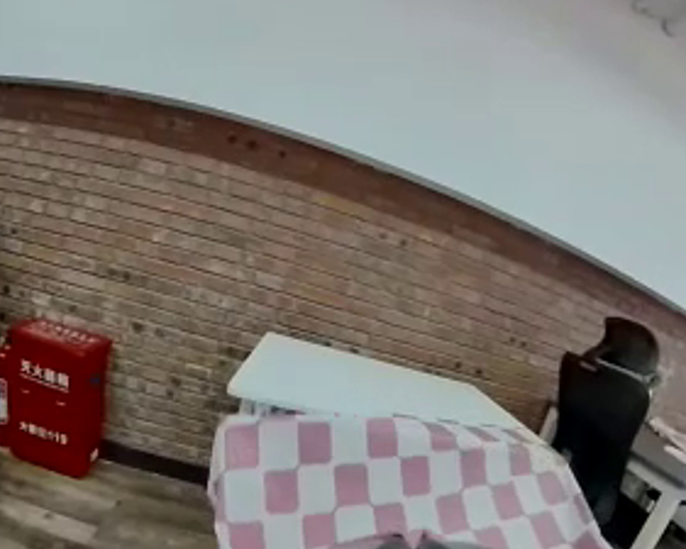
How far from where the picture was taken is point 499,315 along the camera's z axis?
4.868ft

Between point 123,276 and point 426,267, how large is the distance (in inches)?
46.21

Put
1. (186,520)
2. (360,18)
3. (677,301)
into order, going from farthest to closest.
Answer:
(677,301)
(360,18)
(186,520)

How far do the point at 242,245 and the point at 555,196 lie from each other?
1.231 meters

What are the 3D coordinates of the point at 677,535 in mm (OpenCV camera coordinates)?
(2323, 1736, 1494)

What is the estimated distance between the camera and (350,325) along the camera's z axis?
1.437 metres

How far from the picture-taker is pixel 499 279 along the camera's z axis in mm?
1481

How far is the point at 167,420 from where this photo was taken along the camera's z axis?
1.391m

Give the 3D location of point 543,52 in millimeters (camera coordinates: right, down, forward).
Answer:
(773, -962, 1338)

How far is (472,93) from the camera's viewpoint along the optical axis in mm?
1321

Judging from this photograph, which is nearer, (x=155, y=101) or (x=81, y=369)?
(x=81, y=369)

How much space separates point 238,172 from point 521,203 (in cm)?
107.2

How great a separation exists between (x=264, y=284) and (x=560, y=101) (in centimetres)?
139.5

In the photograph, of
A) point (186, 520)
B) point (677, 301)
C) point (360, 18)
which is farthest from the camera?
point (677, 301)

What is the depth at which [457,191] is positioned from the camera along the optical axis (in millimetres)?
1327

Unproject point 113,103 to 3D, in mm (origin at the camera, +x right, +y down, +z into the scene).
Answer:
(-898, -692, 1365)

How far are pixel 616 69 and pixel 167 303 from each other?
7.056ft

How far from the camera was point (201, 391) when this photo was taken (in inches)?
55.09

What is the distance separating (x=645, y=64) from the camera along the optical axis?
1378 mm

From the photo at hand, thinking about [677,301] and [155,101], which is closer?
[155,101]

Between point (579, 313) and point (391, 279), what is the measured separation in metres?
0.932

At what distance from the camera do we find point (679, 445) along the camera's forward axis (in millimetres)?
1123
